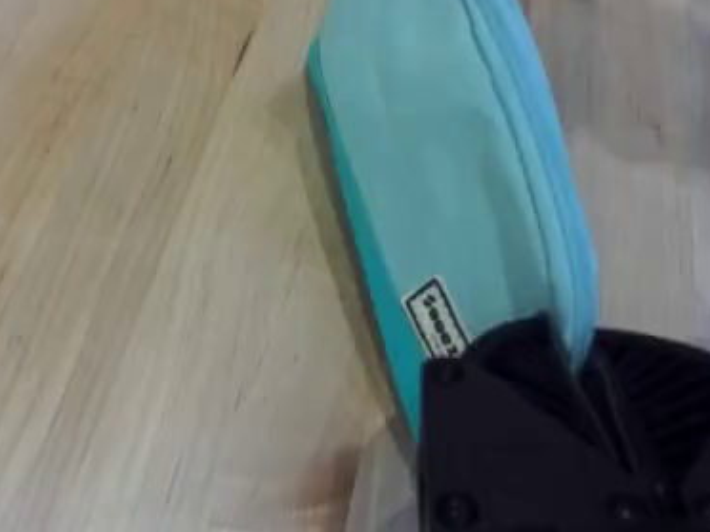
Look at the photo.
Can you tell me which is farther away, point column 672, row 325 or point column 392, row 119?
Point column 672, row 325 is further.

